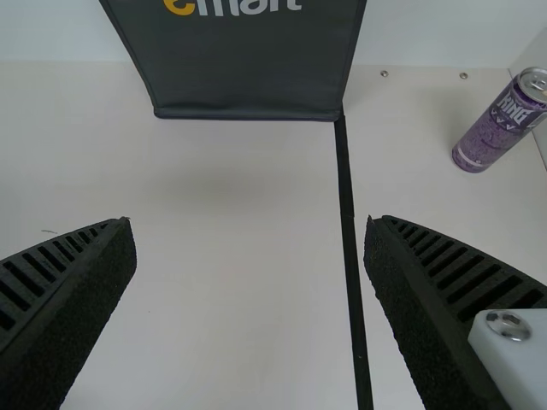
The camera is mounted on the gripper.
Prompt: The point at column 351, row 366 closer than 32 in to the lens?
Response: Yes

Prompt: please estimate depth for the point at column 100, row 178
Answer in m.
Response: ~0.489 m

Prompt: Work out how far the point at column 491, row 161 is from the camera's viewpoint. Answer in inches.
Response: ~18.6 in

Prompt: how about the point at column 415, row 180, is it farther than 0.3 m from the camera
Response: Yes

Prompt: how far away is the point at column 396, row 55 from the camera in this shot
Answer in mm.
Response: ~582 mm

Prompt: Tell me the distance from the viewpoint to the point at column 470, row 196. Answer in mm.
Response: ~487 mm

